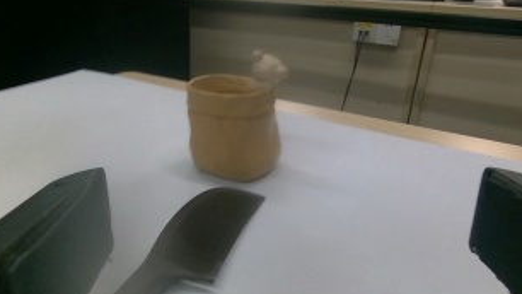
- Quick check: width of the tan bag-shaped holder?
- 7.4 cm
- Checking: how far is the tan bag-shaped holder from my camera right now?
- 29.6 cm
